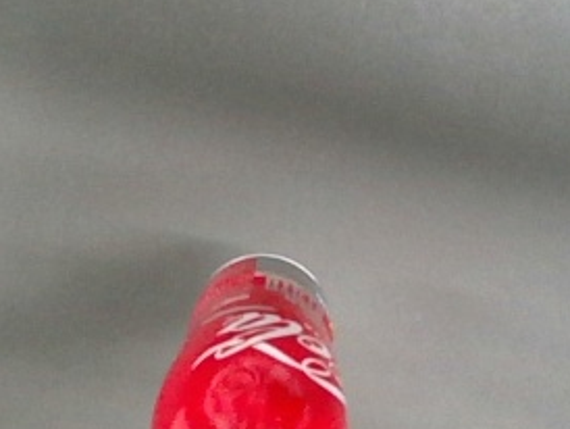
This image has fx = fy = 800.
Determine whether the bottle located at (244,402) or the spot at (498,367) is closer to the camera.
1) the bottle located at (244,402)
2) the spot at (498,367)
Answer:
1)
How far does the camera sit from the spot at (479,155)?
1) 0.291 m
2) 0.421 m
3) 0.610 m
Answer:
2)
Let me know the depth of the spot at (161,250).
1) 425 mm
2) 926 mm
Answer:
1)
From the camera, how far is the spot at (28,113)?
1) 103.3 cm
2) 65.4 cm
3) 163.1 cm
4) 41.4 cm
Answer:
4)
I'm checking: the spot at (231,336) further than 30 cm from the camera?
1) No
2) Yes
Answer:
1)
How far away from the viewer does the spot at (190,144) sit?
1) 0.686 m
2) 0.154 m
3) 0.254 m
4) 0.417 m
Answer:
4)
